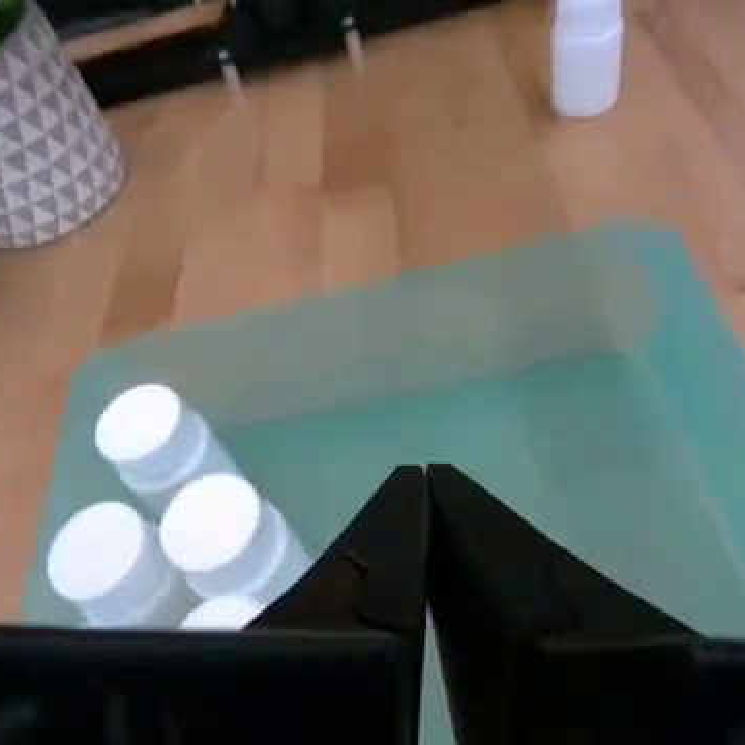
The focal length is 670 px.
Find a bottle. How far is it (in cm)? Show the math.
Location: (605, 42)
Endpoints: (551, 58), (621, 58)
Apparent size = 621 - 551 = 70 px
Real size ~ 4.2 cm
Distance from the camera = focal length * real size / apparent size = 670 * 4.2 / 70 = 40.2 cm
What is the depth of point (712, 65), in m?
0.439
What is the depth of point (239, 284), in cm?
41.2
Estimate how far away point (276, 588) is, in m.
0.220
